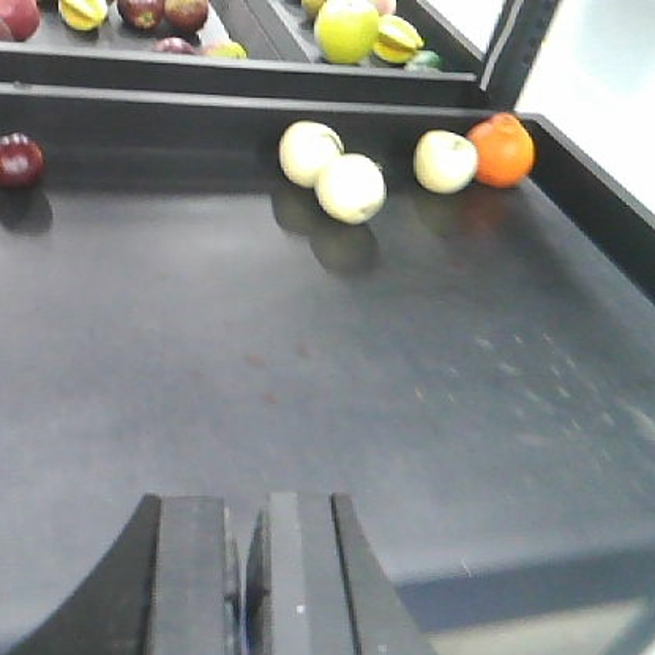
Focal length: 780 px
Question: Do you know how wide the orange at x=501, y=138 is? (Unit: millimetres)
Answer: 69 millimetres

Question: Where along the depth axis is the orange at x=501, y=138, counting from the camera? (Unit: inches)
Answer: 40.7 inches

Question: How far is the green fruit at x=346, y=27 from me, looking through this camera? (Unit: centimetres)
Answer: 125.3 centimetres

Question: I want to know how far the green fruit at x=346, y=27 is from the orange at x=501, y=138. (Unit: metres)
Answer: 0.364 metres

